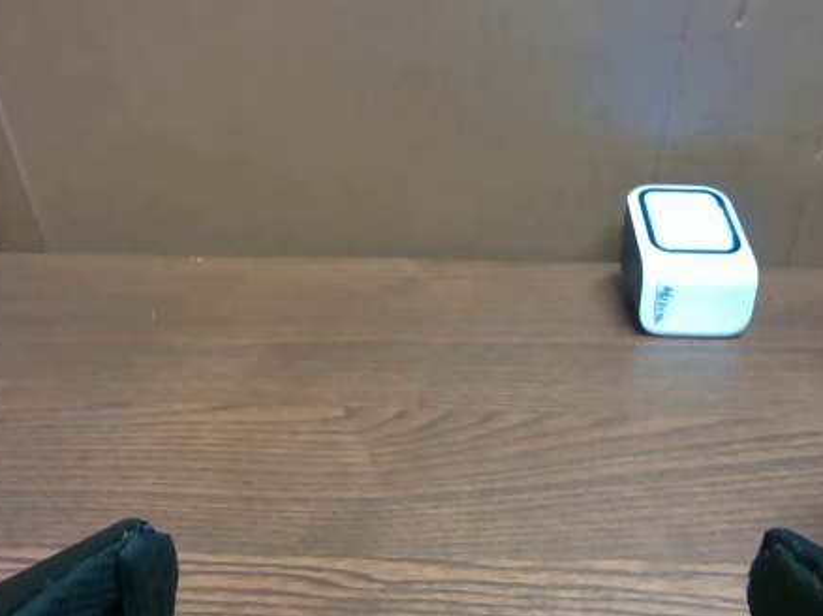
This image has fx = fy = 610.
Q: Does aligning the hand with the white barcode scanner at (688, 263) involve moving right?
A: yes
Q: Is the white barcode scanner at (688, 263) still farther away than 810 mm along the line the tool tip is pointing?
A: no
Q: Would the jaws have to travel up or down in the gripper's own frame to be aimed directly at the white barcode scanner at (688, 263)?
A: down
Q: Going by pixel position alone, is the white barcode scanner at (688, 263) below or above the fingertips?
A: above
